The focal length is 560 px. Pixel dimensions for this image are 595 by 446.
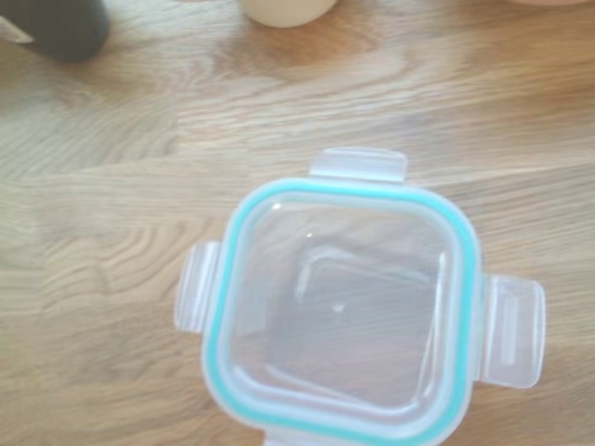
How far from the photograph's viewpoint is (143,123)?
0.400 meters

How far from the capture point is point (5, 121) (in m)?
0.428

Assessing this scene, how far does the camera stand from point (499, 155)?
335mm

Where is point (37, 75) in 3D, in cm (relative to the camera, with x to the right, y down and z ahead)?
(-20.7, -11.7, 43.5)

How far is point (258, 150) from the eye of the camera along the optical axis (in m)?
0.372

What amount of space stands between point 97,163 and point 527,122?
28.8 centimetres

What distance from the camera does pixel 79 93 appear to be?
1.379 ft

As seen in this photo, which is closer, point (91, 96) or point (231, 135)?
point (231, 135)

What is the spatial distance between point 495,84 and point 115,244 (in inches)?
10.47

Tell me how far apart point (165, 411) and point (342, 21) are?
0.916 ft

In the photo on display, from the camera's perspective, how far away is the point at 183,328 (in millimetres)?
342

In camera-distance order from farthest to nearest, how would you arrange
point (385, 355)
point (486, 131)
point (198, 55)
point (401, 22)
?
point (198, 55) → point (401, 22) → point (486, 131) → point (385, 355)

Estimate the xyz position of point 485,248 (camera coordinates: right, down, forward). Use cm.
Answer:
(10.4, 1.2, 32.2)

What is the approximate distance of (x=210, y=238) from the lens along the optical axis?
362 mm

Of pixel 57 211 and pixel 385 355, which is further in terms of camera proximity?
pixel 57 211

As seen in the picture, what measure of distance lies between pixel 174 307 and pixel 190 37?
199 mm

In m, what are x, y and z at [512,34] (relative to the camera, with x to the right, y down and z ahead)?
(0.130, -0.121, 0.354)

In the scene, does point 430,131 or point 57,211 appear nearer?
point 430,131

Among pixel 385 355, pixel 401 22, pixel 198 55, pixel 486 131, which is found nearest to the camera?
pixel 385 355

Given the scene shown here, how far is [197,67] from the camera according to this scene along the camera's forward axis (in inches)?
15.87

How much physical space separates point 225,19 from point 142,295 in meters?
0.207

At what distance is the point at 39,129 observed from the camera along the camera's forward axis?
41.9 centimetres

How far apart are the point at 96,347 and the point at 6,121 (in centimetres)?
19.6
